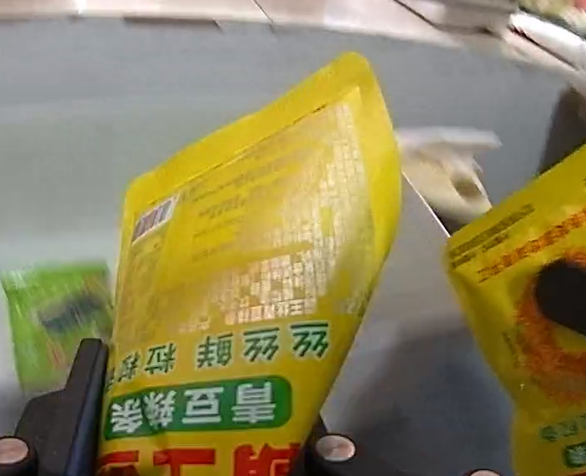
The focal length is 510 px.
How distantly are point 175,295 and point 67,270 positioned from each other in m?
0.274

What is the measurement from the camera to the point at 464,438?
13.44 inches

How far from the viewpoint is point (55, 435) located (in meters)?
0.083

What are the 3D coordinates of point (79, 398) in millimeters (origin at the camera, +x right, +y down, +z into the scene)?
(-42, 33, 93)

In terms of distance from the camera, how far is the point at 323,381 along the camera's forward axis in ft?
0.286

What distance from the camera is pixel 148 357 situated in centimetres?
9.6

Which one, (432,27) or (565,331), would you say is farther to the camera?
(432,27)

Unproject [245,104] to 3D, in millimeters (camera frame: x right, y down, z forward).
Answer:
(-32, -97, 364)

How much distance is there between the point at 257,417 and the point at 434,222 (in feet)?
0.809

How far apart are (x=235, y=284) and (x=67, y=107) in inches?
10.51

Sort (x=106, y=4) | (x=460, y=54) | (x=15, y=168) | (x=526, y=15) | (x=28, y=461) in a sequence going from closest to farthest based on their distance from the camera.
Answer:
(x=28, y=461)
(x=15, y=168)
(x=106, y=4)
(x=460, y=54)
(x=526, y=15)

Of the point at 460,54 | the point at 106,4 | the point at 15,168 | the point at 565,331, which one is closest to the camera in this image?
the point at 565,331

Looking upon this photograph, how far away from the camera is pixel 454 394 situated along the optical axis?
1.209 ft

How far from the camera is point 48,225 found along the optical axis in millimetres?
361

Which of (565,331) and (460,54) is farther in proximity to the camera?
(460,54)

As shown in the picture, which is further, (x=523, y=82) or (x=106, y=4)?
(x=523, y=82)

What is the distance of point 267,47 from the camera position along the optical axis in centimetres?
48.7

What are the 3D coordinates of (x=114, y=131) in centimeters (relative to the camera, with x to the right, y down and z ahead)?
(-12.1, -7.3, 33.0)

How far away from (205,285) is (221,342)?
0.049 ft

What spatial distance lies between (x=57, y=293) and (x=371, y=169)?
0.923 feet

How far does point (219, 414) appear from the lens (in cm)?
8.4

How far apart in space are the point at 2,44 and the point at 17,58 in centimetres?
2.1

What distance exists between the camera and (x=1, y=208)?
33.4 cm
